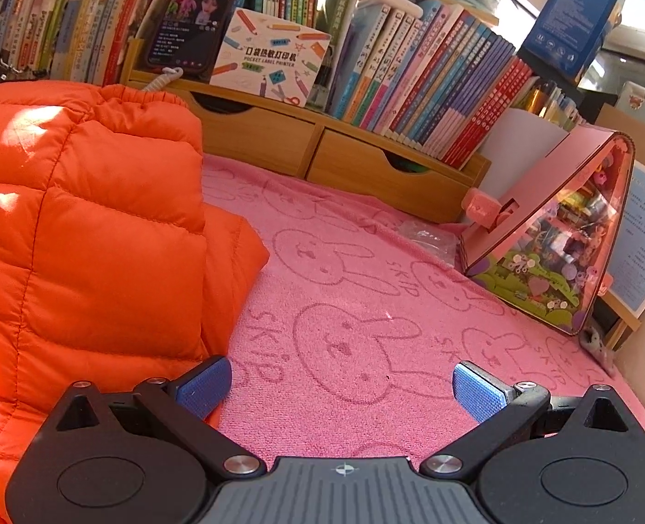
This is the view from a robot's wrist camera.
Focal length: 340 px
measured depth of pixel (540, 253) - 12.8 inches
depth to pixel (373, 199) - 17.0 inches
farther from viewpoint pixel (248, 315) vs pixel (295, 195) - Pixel (295, 195)
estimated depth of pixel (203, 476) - 2.0 inches
